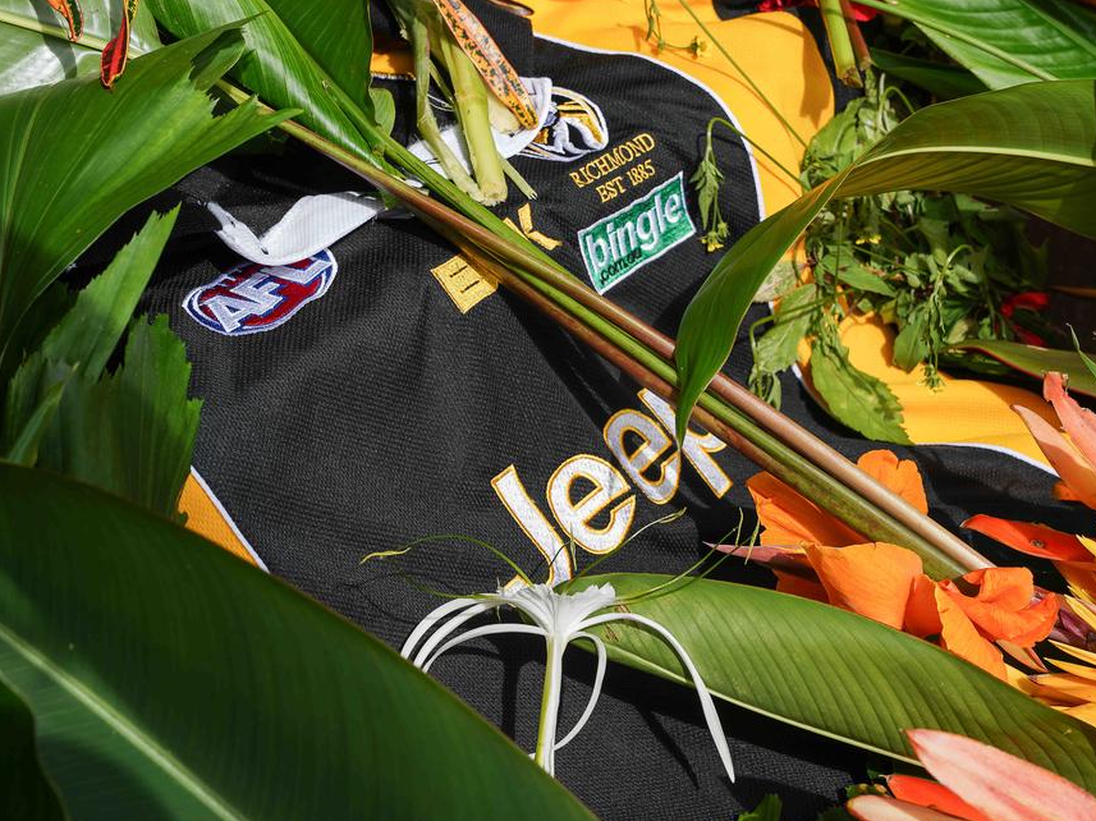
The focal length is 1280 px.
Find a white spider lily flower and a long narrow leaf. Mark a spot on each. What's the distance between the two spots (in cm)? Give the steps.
White spider lily flower: pixel (558, 633), depth ≈ 66.0 cm
Long narrow leaf: pixel (874, 688), depth ≈ 65.2 cm
Gap in the image plane ≈ 16.3 cm
Depth gap = 66.0 - 65.2 = 0.8 cm
Straight-line distance = √(gap in the image plane² + depth gap²) = √(16.3² + 0.8²) = 16.3 cm
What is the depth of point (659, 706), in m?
0.847
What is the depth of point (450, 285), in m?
0.908
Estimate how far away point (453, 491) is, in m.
0.870
